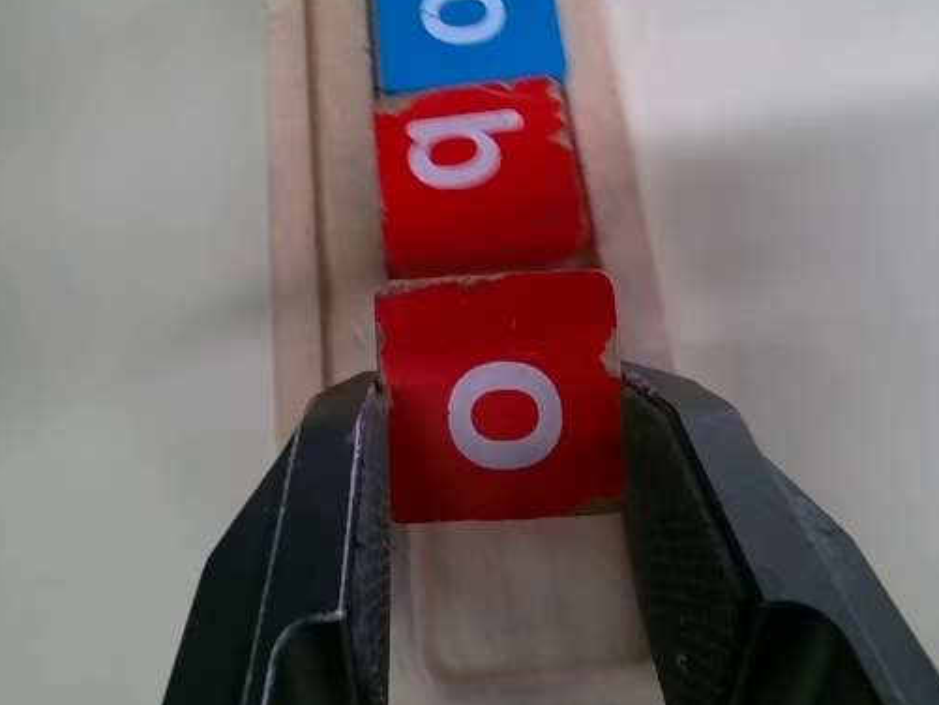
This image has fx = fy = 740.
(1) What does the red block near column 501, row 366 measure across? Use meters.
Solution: 0.029 meters
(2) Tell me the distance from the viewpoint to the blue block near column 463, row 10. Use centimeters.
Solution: 13.0 centimeters
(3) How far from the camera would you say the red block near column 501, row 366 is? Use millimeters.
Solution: 95 millimeters
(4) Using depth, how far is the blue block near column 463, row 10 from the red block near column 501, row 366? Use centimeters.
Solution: 7.1 centimeters
